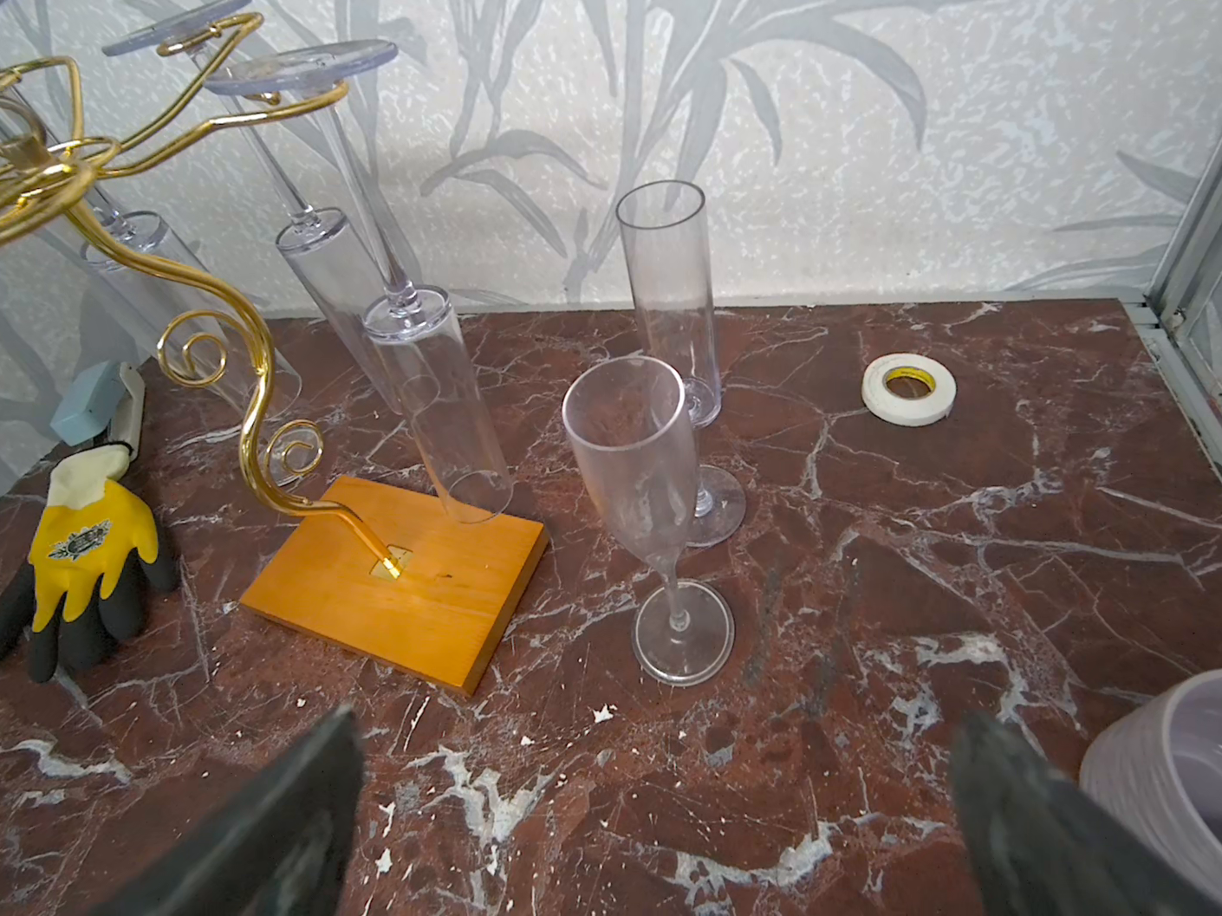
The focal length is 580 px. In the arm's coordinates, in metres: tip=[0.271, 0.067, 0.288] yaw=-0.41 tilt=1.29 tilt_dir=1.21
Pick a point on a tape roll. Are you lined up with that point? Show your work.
Tape roll: at (909, 412)
Where the gripper would land, going straight down: below the picture
Gap right in the picture: about 0.164 m
Gap up in the picture: about 0.312 m
Picture right, in the arm's axes = (cos(yaw), sin(yaw)) = (cos(-0.41), sin(-0.41)) = (0.917, -0.399)
Picture up, in the arm's axes = (-sin(yaw), cos(yaw)) = (0.399, 0.917)
Move = gap right * picture right + gap up * picture up = 0.164 * (0.917, -0.399) + 0.312 * (0.399, 0.917) = (0.275, 0.221) m
New position = tip + move = (0.271, 0.067) + (0.275, 0.221) = (0.546, 0.288) m
Distance to move = sqrt(0.275^2 + 0.221^2) = 0.353 m
Lined up (within 0.02 m)? 0.353 >= 0.02, so no
